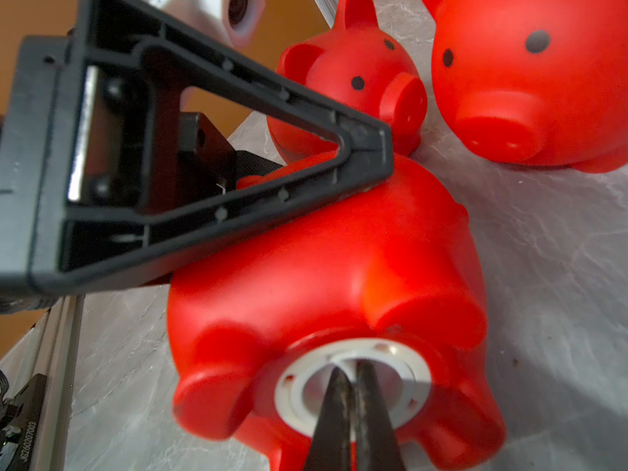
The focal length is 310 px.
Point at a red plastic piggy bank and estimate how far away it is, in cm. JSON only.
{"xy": [359, 282], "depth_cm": 7.8}
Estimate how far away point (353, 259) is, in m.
0.080
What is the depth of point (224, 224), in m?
0.076
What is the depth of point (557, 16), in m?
0.104
